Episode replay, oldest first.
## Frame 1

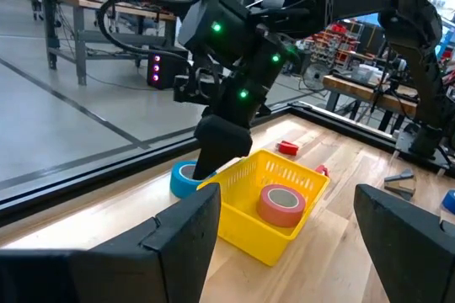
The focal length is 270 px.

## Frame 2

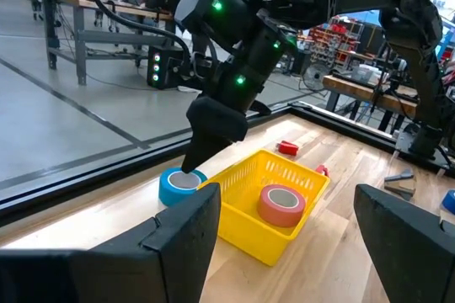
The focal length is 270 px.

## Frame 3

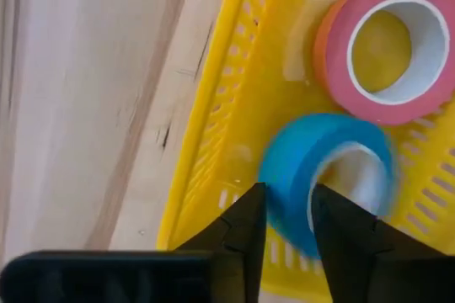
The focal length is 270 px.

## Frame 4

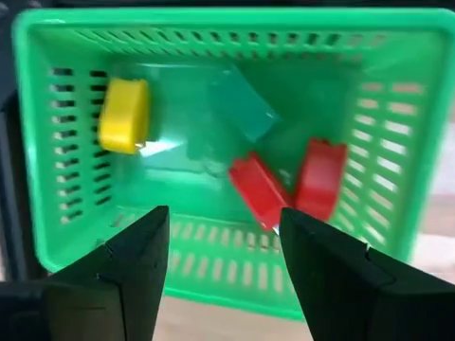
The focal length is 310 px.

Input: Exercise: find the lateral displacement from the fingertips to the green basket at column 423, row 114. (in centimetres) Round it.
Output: Right by 6 centimetres.
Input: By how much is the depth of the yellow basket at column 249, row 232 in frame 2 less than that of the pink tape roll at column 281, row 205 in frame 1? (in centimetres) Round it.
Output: 9 centimetres.
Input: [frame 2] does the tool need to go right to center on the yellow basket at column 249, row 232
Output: Nope.
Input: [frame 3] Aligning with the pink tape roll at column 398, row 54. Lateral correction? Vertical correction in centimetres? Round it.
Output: Right by 5 centimetres / up by 6 centimetres.
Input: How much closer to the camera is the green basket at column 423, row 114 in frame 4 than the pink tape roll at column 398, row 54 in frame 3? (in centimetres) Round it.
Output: 4 centimetres.
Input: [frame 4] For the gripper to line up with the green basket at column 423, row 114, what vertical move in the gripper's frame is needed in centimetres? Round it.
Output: Up by 4 centimetres.
